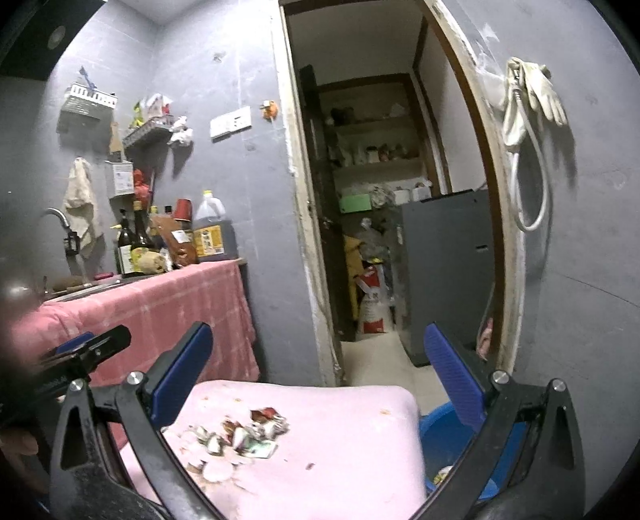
[request] Point to the blue basin. If something is missing from the image, reply "absent".
[reply] <444, 433>
[request] Order the spot at <154, 163> and the spot at <183, 395> by distance to the camera: which is closest?
[reply] The spot at <183, 395>.
[request] Based on this photo, what's the distance between the spot at <346, 308> and the pink cloth at <352, 433>? (in metres)
If something is missing from the image, reply "absent".
[reply] 1.340 m.
[request] Estimate depth: the spot at <196, 451>. (in metres)
[reply] 0.256 m.
